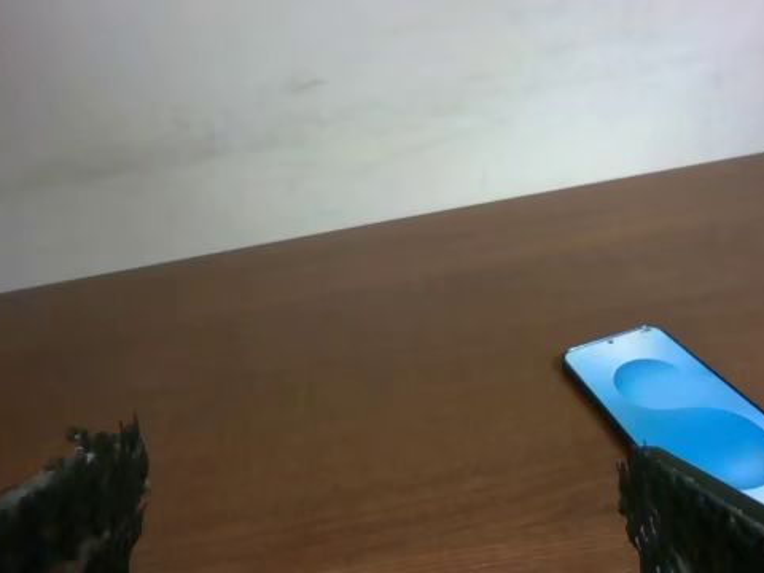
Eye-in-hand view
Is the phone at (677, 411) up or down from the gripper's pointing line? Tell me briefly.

It's down.

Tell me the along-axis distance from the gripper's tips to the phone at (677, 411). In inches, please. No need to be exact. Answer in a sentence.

Along the gripper's pointing direction, the phone at (677, 411) lies ahead of the fingertips by 7 inches.

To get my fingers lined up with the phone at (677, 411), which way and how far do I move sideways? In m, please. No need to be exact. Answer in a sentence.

The off-center distance of the phone at (677, 411) from the gripper centerline is 0.16 meters right.

